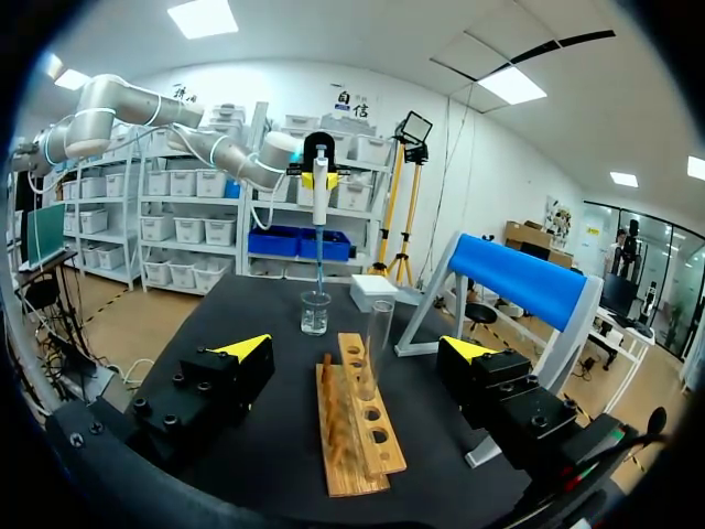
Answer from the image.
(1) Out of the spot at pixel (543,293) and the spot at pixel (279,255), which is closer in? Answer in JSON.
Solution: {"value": "spot at pixel (543,293)"}
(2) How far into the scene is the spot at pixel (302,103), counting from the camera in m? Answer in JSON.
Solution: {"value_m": 2.00}
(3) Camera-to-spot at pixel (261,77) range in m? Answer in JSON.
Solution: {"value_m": 1.80}
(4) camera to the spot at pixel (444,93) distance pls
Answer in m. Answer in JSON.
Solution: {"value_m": 2.20}
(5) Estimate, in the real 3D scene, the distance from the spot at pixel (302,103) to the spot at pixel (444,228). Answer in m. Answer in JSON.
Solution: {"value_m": 2.20}
